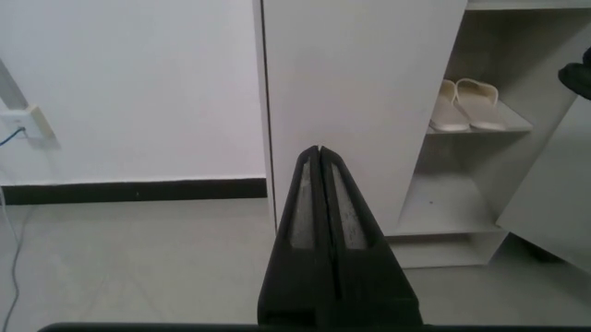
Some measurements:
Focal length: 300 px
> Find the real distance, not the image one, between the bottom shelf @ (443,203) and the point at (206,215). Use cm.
around 57.6 cm
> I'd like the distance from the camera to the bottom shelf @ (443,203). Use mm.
around 659 mm
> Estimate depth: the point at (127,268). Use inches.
around 27.3 in
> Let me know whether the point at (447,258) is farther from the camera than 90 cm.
no
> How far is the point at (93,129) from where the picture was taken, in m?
around 0.701 m
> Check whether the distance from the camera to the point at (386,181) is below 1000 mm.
yes
